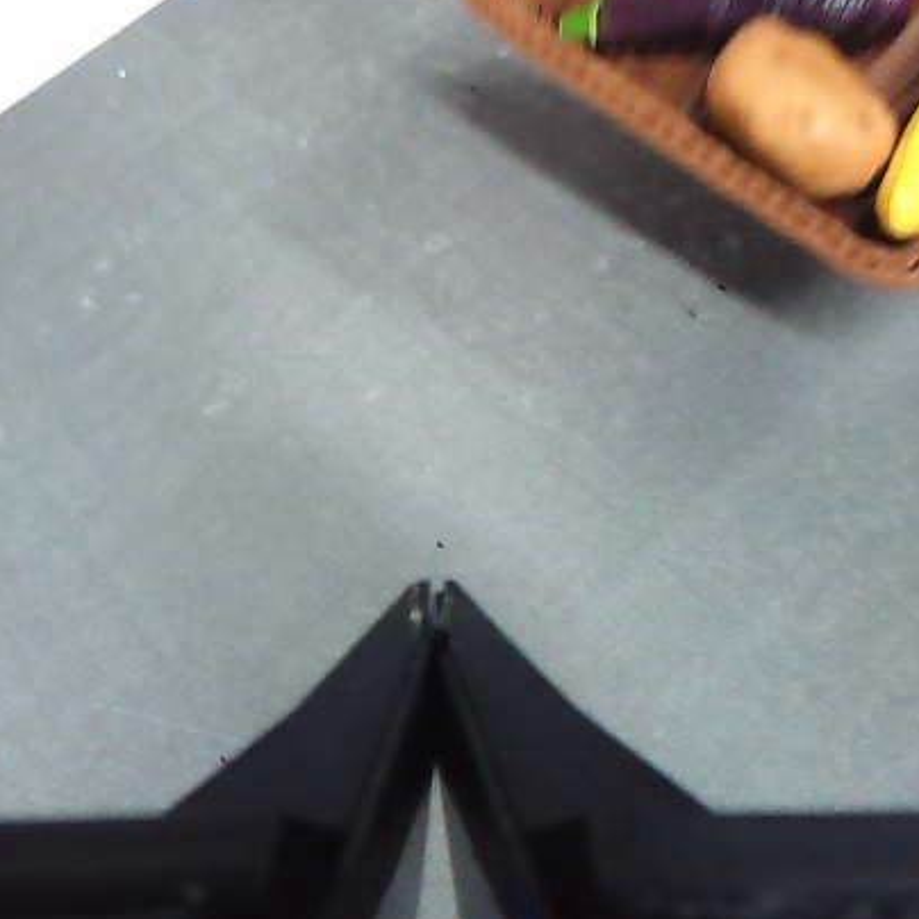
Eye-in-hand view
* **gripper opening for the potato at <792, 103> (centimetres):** 6.1
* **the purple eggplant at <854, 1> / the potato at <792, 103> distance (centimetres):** 7.7
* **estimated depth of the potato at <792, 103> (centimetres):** 47.4
